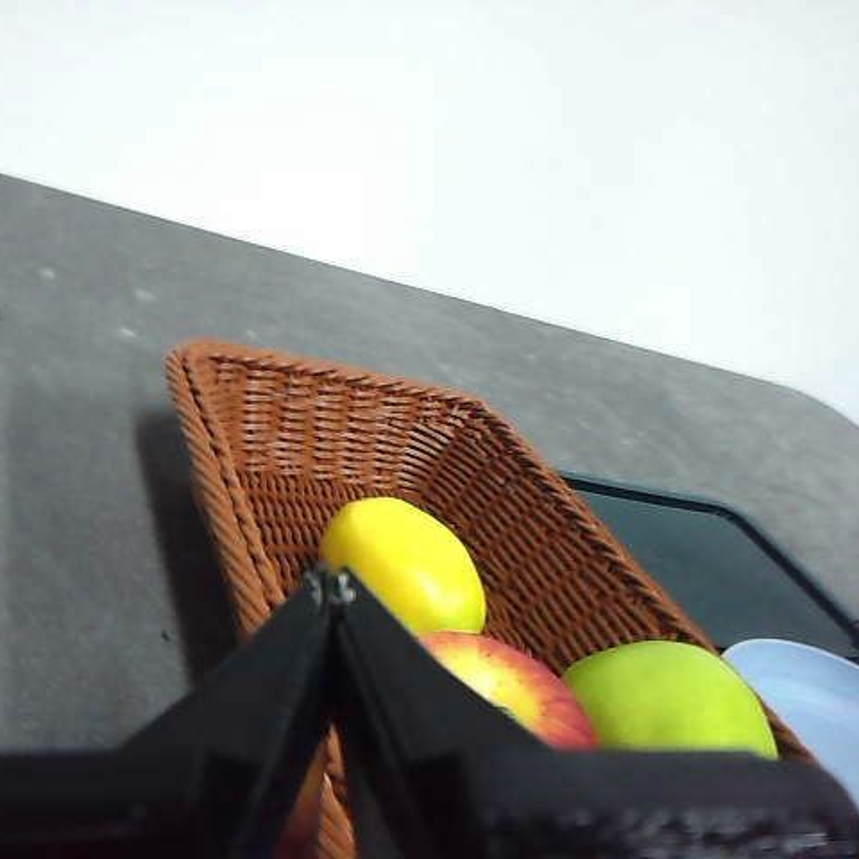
the red apple located at (510, 686) relative to the jaws, all three axes please
a: left 0.05 meters, down 0.08 meters, forward 0.09 meters
b: right 0.05 meters, down 0.08 meters, forward 0.09 meters
c: right 0.05 meters, up 0.08 meters, forward 0.09 meters
d: left 0.05 meters, up 0.08 meters, forward 0.09 meters
b
How much space is there between your fingertips and the yellow lemon located at (403, 559)?
a: 0.10 meters
b: 0.18 meters
b
Is the green fruit located at (668, 697) inside 0.07 meters of the manipulator's finger tips?
a: No
b: Yes
a
